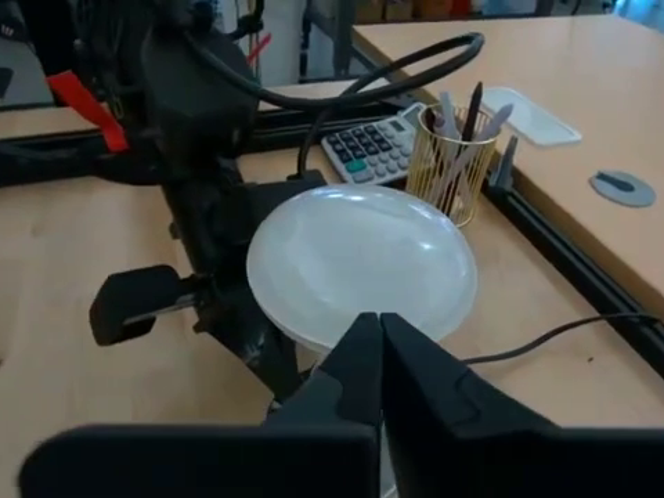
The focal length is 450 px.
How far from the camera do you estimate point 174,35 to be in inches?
9.79

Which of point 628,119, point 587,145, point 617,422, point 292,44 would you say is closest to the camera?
point 617,422

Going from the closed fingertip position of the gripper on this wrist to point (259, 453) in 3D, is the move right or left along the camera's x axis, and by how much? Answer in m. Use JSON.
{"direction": "left", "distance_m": 0.017}

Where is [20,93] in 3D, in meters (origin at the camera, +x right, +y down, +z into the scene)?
(-1.501, -0.748, 2.153)

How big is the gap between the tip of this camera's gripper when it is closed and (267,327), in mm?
193

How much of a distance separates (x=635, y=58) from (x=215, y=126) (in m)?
0.975

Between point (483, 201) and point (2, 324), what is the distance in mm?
473

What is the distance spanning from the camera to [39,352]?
33.8 cm

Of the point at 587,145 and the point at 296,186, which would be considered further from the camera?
the point at 587,145

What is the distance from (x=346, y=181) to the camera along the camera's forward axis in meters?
0.508

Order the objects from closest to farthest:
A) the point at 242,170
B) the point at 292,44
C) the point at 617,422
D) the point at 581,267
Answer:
the point at 617,422 < the point at 581,267 < the point at 242,170 < the point at 292,44

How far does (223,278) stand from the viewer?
27.8 centimetres

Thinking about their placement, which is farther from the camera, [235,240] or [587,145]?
[587,145]

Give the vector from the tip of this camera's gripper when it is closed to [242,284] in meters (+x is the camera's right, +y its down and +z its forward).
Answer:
(-0.068, 0.004, 0.177)

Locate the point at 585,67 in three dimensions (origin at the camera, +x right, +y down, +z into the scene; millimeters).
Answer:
(477, -342, 837)

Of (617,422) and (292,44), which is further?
(292,44)

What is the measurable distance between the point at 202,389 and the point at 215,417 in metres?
0.025

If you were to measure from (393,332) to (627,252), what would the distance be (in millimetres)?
466

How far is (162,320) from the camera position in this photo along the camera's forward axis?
36.4 cm

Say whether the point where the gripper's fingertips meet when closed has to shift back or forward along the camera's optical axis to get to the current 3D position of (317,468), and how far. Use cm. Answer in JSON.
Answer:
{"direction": "back", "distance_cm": 7.4}

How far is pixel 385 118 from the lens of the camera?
608 mm

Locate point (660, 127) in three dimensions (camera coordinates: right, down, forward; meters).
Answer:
(0.494, -0.182, 0.669)

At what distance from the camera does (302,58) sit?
2.503 m

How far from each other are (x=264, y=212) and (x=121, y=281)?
0.283ft

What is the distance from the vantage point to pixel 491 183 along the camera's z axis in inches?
19.76

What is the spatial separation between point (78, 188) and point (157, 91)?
0.304 meters

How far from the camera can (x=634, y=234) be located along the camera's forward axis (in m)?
0.480
